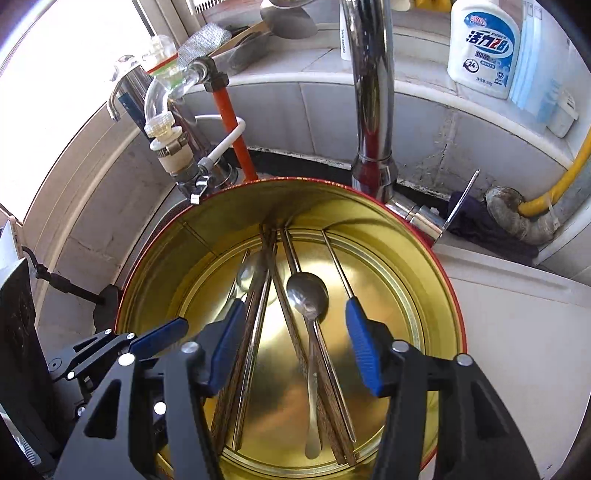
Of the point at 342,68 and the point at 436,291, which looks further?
the point at 342,68

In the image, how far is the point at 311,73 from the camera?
0.24m

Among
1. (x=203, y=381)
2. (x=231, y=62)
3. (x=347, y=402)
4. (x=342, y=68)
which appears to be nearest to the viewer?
(x=203, y=381)

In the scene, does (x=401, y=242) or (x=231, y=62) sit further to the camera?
(x=231, y=62)

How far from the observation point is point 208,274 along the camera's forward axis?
0.25 meters

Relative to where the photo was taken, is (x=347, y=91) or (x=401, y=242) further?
(x=347, y=91)

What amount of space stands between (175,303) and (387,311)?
0.743 ft

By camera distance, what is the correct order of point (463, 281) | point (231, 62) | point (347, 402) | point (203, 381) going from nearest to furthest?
point (203, 381) < point (347, 402) < point (463, 281) < point (231, 62)

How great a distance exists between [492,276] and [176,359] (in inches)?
10.98

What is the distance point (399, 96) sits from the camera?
0.20 meters

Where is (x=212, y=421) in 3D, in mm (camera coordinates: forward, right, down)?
(163, -85, 181)

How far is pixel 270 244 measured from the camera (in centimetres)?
24.7

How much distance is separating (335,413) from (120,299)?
38.0 cm

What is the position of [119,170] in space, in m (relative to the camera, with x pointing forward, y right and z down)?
(0.320, -0.332, -0.134)

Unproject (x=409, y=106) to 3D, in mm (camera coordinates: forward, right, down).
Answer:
(208, 132, -156)

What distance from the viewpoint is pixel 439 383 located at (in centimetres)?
5.9

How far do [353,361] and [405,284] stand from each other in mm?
84

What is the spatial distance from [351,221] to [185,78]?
0.645 feet

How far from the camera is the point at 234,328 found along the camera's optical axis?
3.93 inches

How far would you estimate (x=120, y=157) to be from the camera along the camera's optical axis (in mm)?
313

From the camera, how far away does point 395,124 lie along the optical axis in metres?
0.24

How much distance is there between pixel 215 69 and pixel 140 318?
0.26 meters

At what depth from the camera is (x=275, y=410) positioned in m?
0.16
